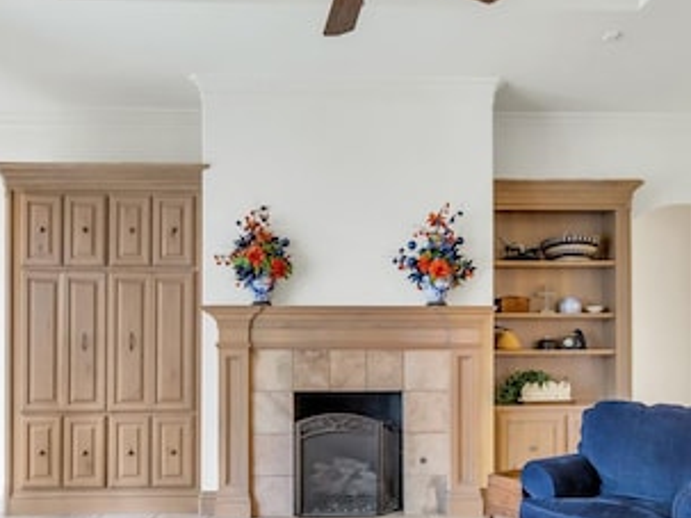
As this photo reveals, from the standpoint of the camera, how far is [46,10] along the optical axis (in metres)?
4.04

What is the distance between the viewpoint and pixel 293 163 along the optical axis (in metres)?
5.02

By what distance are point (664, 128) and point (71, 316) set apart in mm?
4929

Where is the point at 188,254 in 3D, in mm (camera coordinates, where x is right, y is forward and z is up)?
(-1170, 5140, 11)

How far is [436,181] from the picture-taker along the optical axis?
4992mm

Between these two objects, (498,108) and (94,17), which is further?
(498,108)

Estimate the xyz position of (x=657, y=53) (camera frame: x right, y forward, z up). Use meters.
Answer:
(2.03, 4.53, 1.30)

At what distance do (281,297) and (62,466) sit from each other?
2062mm

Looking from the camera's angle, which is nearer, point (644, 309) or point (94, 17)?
point (94, 17)

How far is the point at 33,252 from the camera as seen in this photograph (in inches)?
202

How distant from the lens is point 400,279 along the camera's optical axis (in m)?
4.90

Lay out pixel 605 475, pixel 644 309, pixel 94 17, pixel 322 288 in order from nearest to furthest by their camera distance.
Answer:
pixel 605 475, pixel 94 17, pixel 322 288, pixel 644 309

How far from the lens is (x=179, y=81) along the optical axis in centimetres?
509

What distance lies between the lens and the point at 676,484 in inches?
117

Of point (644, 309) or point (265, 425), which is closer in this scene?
point (265, 425)

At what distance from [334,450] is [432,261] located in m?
1.52

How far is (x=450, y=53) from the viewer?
4543 millimetres

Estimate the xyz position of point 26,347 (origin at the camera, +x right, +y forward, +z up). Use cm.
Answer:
(-236, 504, -68)

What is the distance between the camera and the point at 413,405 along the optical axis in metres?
4.74

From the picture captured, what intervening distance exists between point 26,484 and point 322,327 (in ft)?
8.17

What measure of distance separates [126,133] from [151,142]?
0.21 m

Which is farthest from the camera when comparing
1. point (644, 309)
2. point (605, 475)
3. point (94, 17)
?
point (644, 309)

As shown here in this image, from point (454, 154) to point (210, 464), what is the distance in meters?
2.88
